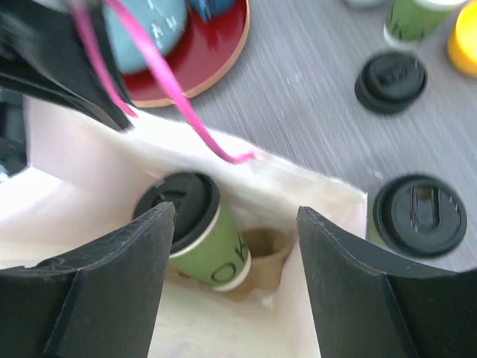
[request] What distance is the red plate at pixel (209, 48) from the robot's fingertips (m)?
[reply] 0.391 meters.
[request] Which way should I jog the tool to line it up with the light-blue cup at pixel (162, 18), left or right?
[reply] Left.
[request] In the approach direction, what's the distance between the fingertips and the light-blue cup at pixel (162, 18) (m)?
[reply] 0.419 meters.
